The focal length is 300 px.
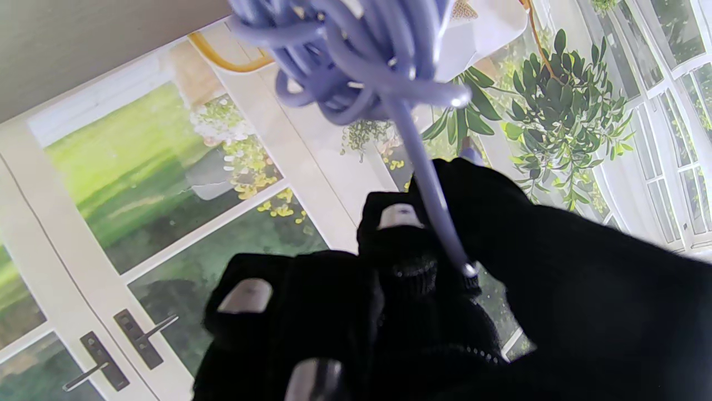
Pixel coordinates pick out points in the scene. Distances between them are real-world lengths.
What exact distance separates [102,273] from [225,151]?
0.192m

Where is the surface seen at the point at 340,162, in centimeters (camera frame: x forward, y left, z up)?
(41.3, 3.0, 4.7)

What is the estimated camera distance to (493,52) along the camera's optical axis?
0.494m

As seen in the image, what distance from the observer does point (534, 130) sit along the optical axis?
535mm

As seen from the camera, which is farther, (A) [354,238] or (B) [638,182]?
(B) [638,182]

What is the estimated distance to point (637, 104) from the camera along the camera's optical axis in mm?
633

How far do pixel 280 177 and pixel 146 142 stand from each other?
6.28 inches

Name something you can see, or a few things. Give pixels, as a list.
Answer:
- pale lilac cable (362, 60)

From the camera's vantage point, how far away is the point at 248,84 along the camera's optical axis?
38.4 centimetres

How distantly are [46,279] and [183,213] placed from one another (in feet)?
0.515

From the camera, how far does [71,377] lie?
0.327 m

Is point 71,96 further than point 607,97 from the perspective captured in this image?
No

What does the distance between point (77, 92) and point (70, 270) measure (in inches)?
7.95

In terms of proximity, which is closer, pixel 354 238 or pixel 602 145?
pixel 354 238

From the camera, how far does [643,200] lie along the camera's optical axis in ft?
2.244

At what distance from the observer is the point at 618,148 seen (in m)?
0.625

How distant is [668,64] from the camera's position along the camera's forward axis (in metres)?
0.664

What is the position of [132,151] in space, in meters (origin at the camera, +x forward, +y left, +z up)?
(0.354, 0.271, 0.054)
